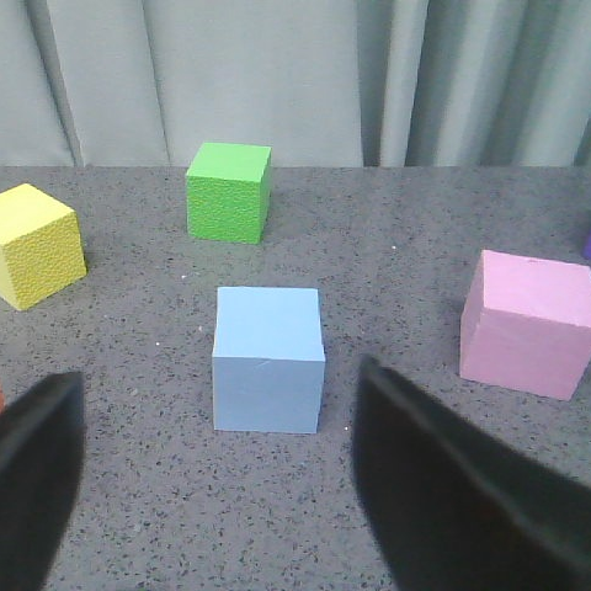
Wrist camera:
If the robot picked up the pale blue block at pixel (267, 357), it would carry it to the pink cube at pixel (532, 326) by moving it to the right in the frame.
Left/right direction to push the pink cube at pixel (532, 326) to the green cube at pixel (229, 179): left.
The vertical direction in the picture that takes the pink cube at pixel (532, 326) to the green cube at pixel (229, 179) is up.
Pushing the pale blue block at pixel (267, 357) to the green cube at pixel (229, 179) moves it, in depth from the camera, farther
